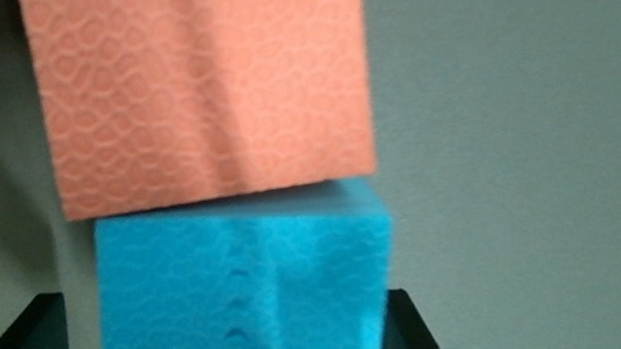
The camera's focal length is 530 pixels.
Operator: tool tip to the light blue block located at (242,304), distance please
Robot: 6.4 centimetres.
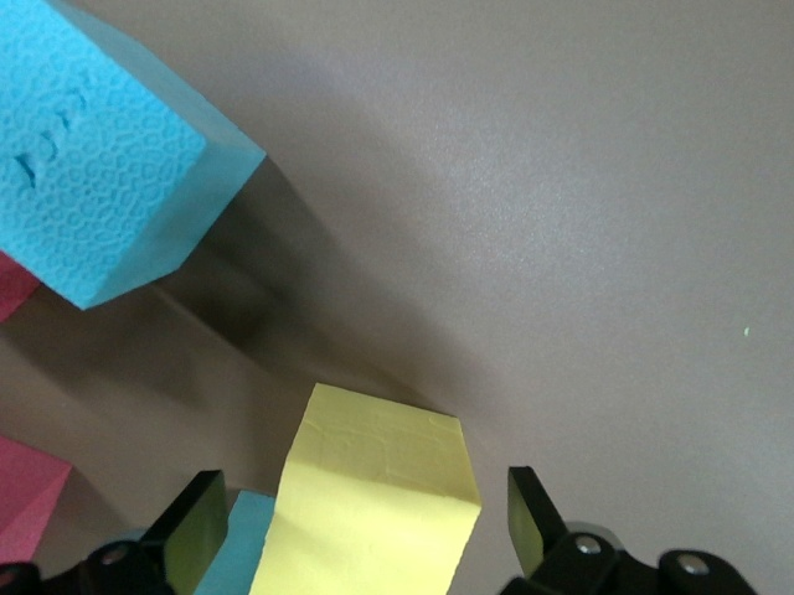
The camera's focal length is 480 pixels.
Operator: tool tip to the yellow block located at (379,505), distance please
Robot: 2.9 centimetres.
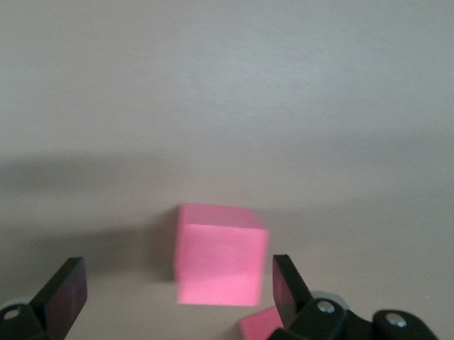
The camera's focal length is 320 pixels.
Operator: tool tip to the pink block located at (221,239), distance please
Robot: 6.6 centimetres.
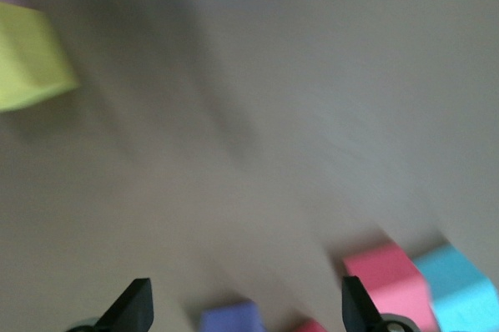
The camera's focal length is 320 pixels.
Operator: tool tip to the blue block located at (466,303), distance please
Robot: 24.5 centimetres.
